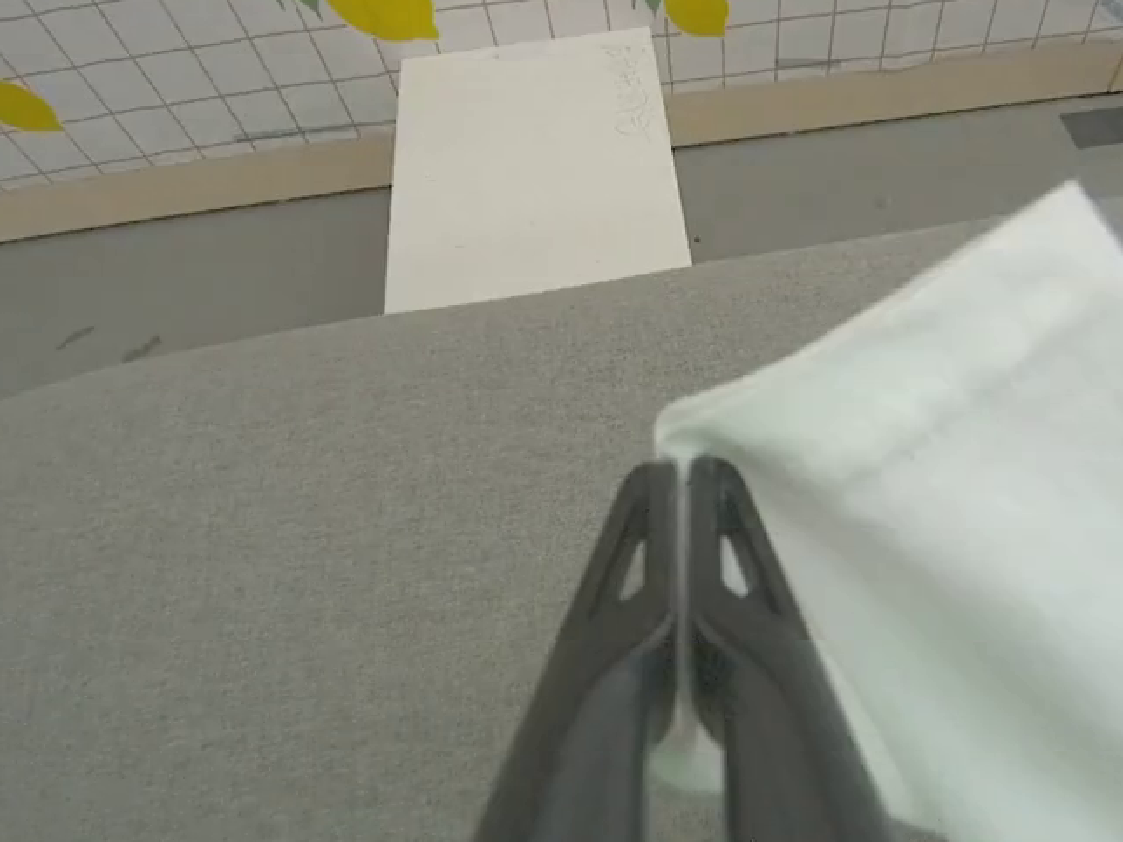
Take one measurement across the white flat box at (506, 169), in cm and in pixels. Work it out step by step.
True span ~ 22.0 cm
Edge pixels: (390, 187), (670, 146)
Span in pixels = sqrt((670 - 390)**2 + (187 - 146)**2) = 283 px
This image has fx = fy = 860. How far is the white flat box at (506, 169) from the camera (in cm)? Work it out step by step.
Depth = focal length * true span / span in pixels = 860 * 22.0 / 283 = 66.9 cm
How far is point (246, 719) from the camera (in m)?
0.25
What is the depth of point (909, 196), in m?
0.83
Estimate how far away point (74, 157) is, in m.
0.80
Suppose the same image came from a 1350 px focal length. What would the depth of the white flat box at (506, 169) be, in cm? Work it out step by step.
Depth = focal length * true span / span in pixels = 1350 * 22.0 / 283 = 104.9 cm
